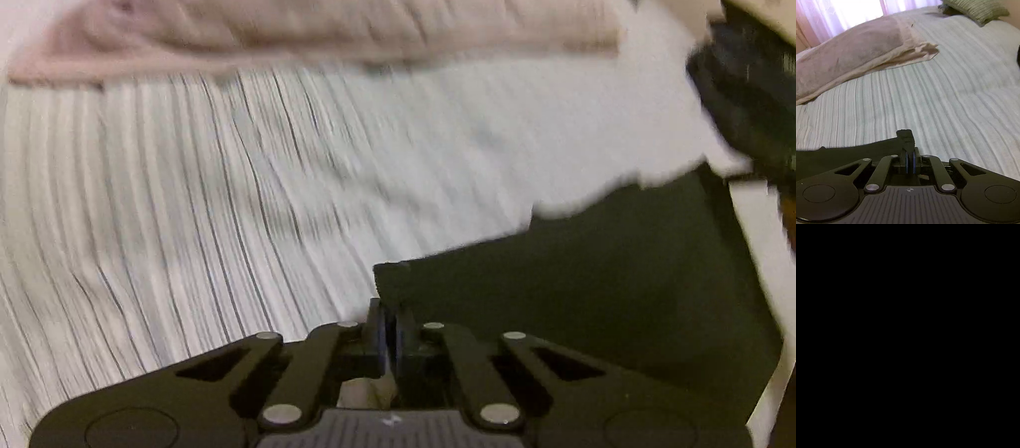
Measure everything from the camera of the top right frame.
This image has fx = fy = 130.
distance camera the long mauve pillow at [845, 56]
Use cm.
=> ~34.9cm
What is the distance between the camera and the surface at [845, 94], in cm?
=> ~33.0cm
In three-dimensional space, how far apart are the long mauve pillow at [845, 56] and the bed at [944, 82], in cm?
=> ~31.8cm
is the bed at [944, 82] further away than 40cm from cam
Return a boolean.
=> false
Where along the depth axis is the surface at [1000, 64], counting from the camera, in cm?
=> ~29.1cm
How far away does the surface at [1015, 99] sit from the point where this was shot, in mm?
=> ~224mm
